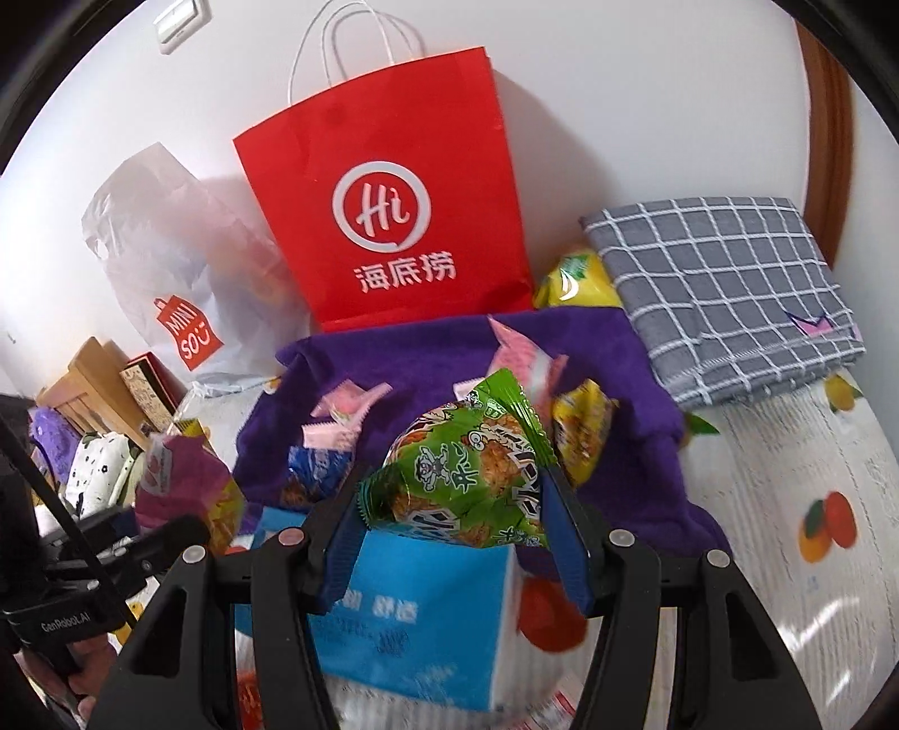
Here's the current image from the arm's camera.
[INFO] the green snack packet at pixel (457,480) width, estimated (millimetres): 53
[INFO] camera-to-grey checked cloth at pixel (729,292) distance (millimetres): 255
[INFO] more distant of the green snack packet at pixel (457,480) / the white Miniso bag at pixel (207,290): white Miniso bag
